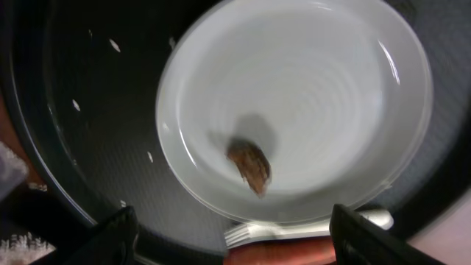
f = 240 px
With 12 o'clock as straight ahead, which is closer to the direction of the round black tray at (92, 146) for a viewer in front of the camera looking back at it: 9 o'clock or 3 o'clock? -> 3 o'clock
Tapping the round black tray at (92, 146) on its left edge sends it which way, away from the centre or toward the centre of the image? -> toward the centre
